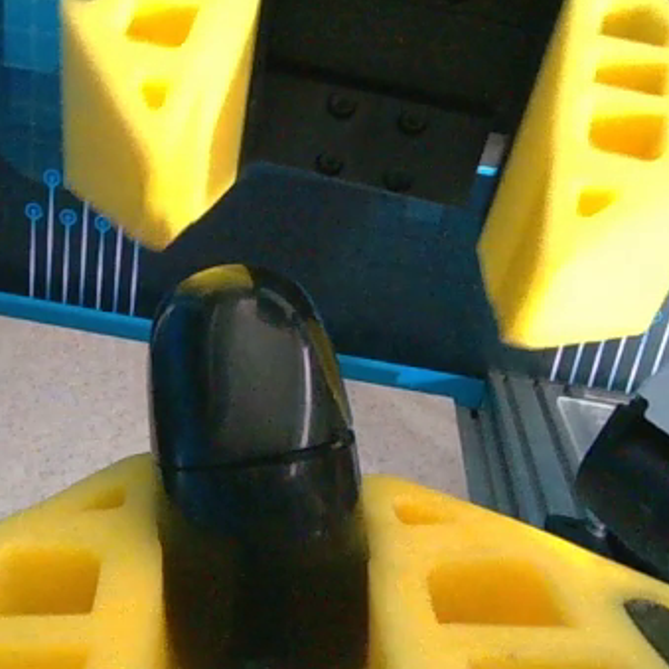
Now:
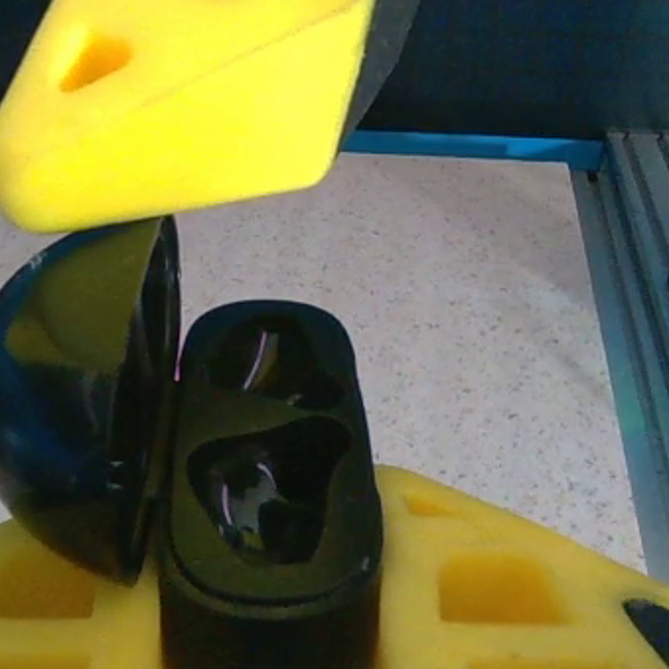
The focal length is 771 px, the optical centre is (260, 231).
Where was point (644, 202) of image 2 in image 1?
[521, 446]
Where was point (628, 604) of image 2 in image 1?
on the gripper
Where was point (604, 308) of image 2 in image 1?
hidden
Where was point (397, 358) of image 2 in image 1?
hidden
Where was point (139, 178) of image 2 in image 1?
moved
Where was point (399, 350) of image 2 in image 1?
hidden
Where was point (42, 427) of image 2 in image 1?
on the gripper
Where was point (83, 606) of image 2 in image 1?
on the gripper
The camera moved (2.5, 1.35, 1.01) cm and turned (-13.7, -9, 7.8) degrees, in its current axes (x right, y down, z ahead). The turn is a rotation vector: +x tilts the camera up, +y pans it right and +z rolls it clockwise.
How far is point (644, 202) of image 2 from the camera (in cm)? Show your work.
Same point in image 1: (521, 446)
Lens distortion: small
Corrected for the turn = (521, 446) rotated by (13.7, 9, -7.8) degrees = (669, 218)
Disparity in x = 669 - 644 = 25 px
Pixels from centre = 669 - 260 = 409 px
Depth = (focal length × move right - pixels from centre × move ahead) / disparity = (771 × 2.5 - 409 × 1.01) / 25 = (1927.5 - 413.09) / 25 = 1514.41 / 25 = 60.6 cm
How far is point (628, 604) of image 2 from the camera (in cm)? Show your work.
Same point in image 1: it moves with the camera, so can't triangulate
Depth ≈ 6.0 cm
